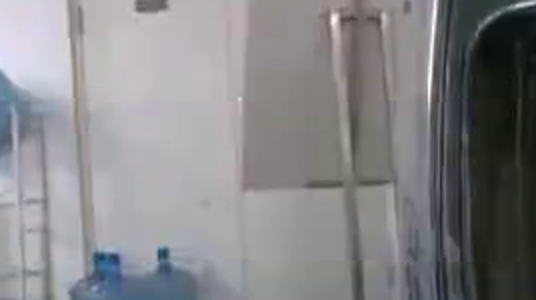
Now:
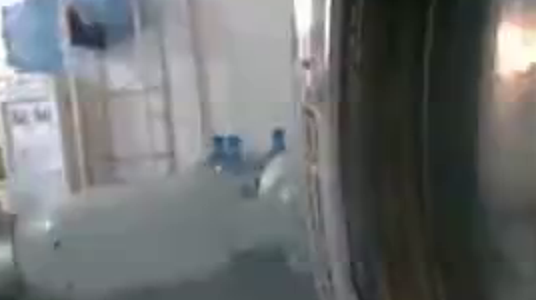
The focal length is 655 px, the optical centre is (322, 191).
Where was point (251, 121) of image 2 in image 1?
[134, 237]
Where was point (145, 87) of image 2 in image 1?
[20, 199]
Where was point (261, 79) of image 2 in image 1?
[148, 194]
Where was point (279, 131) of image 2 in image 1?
[166, 249]
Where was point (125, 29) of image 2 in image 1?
[2, 137]
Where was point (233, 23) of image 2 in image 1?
[121, 136]
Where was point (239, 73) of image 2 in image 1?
[125, 187]
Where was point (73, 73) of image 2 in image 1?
out of view
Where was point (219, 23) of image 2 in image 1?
[106, 136]
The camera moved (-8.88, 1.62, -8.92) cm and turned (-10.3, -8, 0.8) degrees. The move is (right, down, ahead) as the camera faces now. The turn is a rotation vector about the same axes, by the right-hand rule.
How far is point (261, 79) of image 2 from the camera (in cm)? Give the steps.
In image 1: (148, 194)
Lens distortion: small
With the camera's turn undone = (148, 194) rotated by (10.3, 8, -0.8) degrees = (241, 78)
Shift in x = 241 - 261 = -20 px
Pixels from centre = 241 - 322 = -81 px
Depth = (focal length × move right - pixels from centre × move ahead) / shift = (655 × (-8.88) - (-81) × (-8.92)) / (-20) = (-5816.4 - 722.52) / (-20) = -6538.92 / (-20) = 326.9 cm
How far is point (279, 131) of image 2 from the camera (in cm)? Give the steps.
In image 1: (166, 249)
Lens distortion: small
With the camera's turn undone = (166, 249) rotated by (10.3, 8, -0.8) degrees = (260, 132)
Shift in x = 260 - 279 = -19 px
Pixels from centre = 260 - 322 = -62 px
Depth = (focal length × move right - pixels from centre × move ahead) / shift = (655 × (-8.88) - (-62) × (-8.92)) / (-19) = (-5816.4 - 553.04) / (-19) = -6369.44 / (-19) = 335.2 cm
